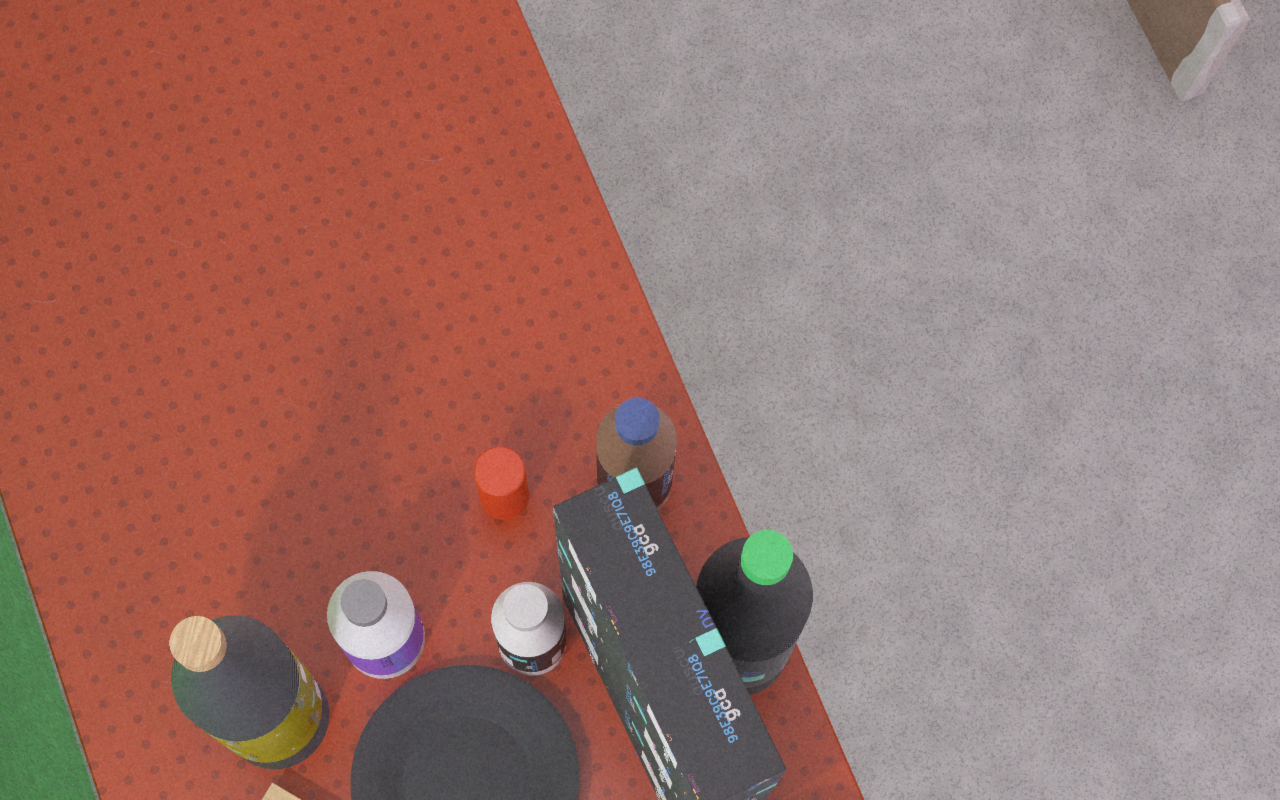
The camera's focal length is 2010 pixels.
Operator: I wonder if the cylinder seen at column 501, row 482 is further away from the camera than the bottle seen at column 757, row 603. (Y/N)
Robot: Y
Operator: Checking: how far is the surface at column 266, row 765 from my camera right now? I need it in m.
Robot: 1.43 metres
Operator: Which object, the surface at column 306, row 726 or the surface at column 811, row 280, has more distance to the camera?
Robot: the surface at column 811, row 280
Operator: what is distance of the surface at column 694, row 560 to the camera
I need it in m.
Robot: 1.50 metres
Operator: I want to know how far the surface at column 977, row 706 is from the camera. I need it in m.
Robot: 2.42 metres
Operator: The surface at column 708, row 691 — depth? I need it in m.
Robot: 1.19 metres
Operator: Report the depth value at the surface at column 198, row 734. I need it in m.
Robot: 1.45 metres
